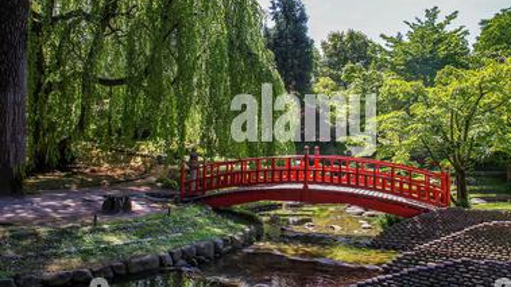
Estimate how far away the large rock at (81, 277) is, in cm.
693.8
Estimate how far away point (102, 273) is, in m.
7.281
